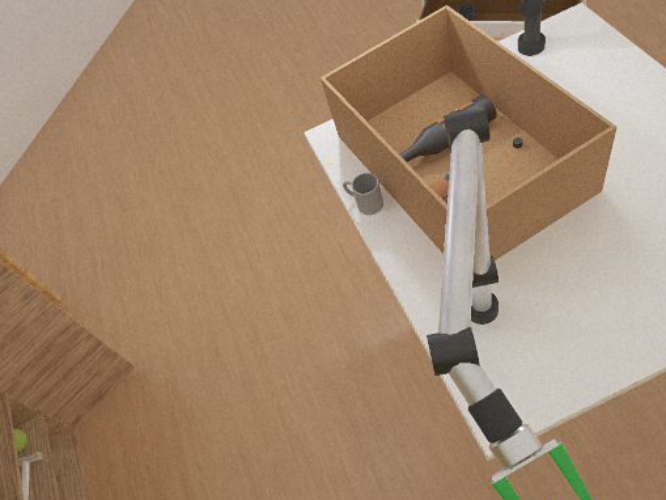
Operator: If you stretched a string from the point at x=71, y=369 straight to the point at x=368, y=100, how long would it be? [m] Answer in JSON.
Robot: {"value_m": 1.53}
Operator: Can you tell how far the mug at x=368, y=200 is from the camera? [m] Answer in JSON.
Robot: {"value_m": 1.50}
Operator: Farther one, the point at x=71, y=369 or the point at x=561, y=46? Answer in JSON.
Robot: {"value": "point at x=71, y=369"}
Operator: Judging from the image, how far is the mug at x=368, y=200 from the point at x=325, y=181? [m] Answer in JSON.
Robot: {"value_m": 1.41}
